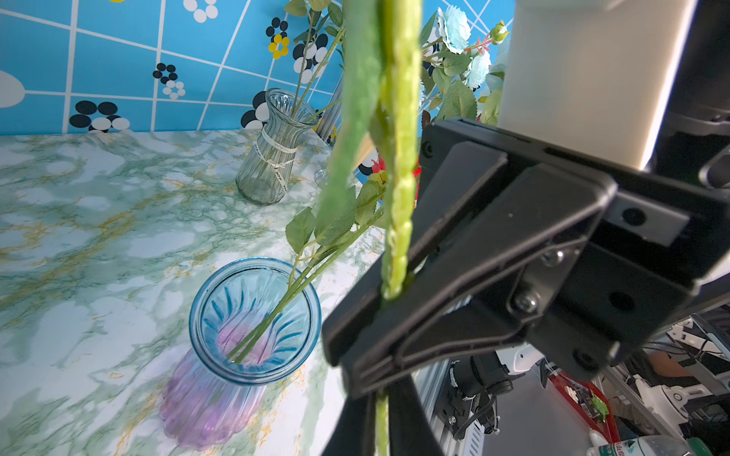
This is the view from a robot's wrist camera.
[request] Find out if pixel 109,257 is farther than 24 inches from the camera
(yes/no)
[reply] No
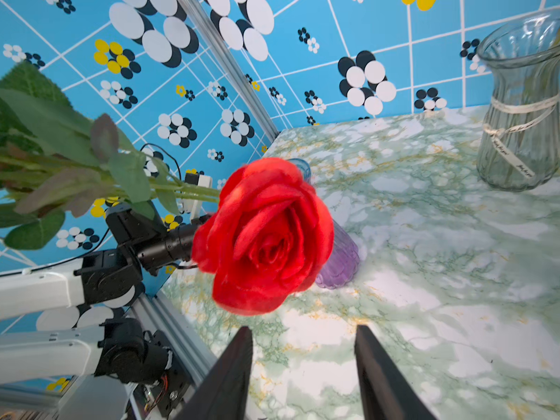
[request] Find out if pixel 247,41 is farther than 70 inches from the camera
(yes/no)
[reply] No
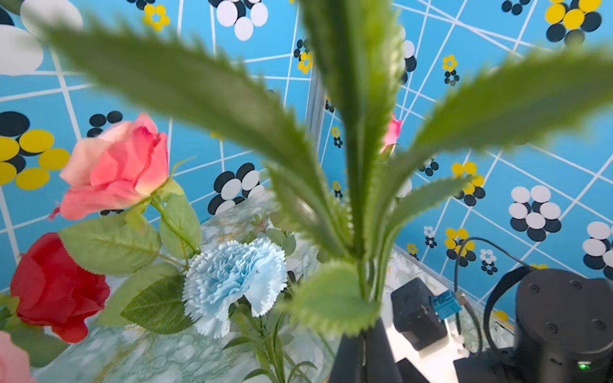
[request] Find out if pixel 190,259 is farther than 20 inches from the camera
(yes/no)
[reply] No
